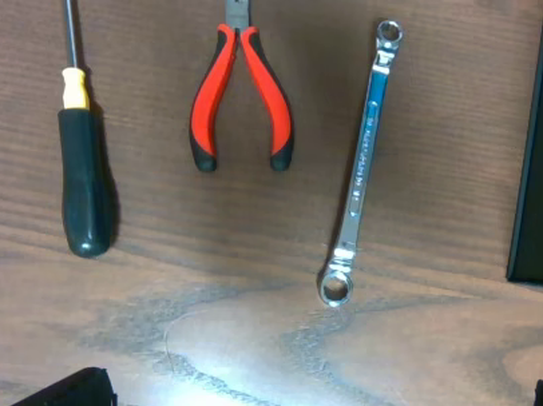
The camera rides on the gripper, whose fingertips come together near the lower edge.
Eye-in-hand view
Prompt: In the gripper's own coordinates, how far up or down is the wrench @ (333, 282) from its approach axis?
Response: Down by 5.6 cm.

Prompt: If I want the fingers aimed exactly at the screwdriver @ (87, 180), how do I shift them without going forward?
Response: Left by 11.9 cm and up by 0.4 cm.

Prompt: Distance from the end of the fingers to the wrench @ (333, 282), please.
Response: 15.0 cm.

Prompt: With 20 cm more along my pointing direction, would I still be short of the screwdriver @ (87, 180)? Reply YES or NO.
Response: NO.

